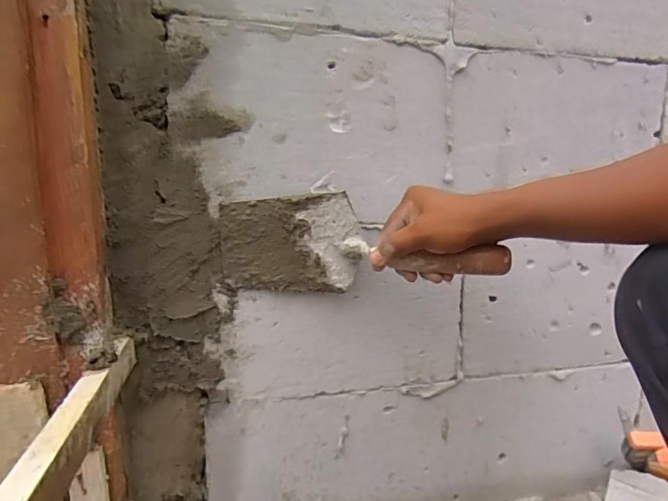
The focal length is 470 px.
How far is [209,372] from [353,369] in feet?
0.533

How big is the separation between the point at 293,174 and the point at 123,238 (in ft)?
0.597

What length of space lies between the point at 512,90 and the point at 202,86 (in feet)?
1.145

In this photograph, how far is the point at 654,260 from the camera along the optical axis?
0.350 m

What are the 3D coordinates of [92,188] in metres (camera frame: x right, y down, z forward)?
(-0.214, -0.055, 0.431)

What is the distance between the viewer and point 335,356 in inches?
21.47

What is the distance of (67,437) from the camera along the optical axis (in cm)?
30.0

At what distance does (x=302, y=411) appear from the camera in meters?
0.550

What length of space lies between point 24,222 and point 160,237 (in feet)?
0.371

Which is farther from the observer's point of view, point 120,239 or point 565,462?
point 565,462

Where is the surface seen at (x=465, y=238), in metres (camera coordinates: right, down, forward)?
(0.119, -0.010, 0.412)

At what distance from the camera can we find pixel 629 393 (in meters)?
0.652

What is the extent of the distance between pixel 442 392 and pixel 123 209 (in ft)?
1.392

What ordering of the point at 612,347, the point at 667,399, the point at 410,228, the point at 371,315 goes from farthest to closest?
1. the point at 612,347
2. the point at 371,315
3. the point at 410,228
4. the point at 667,399

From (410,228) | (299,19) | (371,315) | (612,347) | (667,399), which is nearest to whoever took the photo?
(667,399)

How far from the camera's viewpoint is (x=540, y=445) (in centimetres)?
63.9

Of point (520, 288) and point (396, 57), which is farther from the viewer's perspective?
point (520, 288)

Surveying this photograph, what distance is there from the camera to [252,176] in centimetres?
49.4

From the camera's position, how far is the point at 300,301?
1.734ft

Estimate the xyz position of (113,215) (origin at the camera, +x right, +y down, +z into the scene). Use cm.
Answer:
(-21.7, -3.5, 47.8)

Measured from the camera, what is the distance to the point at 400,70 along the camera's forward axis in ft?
1.657

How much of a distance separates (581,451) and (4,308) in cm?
72.9

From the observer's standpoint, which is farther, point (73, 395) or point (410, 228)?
point (410, 228)
